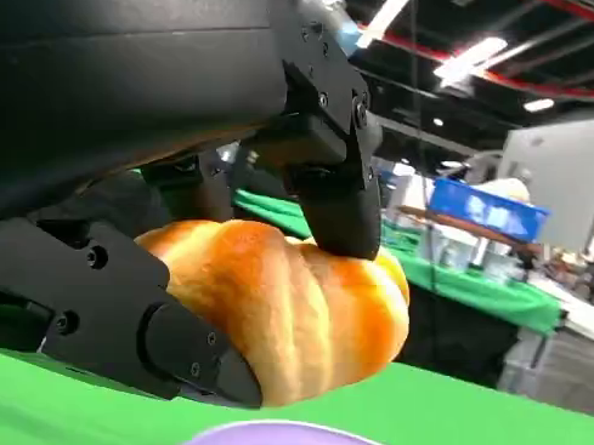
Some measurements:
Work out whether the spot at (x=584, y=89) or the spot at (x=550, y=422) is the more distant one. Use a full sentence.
Of the spot at (x=584, y=89) and the spot at (x=550, y=422), the one farther from the camera is the spot at (x=584, y=89).

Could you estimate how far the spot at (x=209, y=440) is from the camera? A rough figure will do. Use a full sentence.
The spot at (x=209, y=440) lies at roughly 9 in from the camera.

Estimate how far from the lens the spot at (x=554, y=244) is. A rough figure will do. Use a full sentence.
The camera is separated from the spot at (x=554, y=244) by 49 in.

